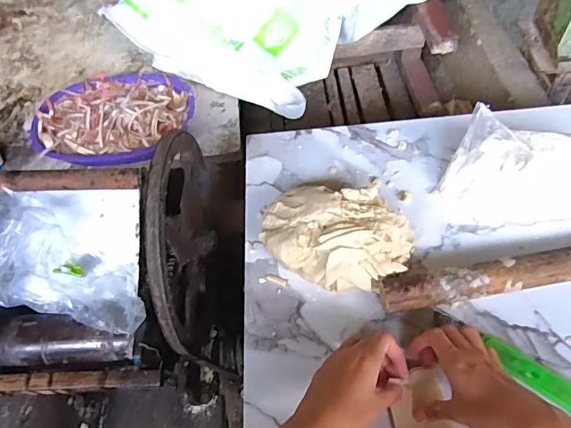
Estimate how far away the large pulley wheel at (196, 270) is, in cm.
55.0
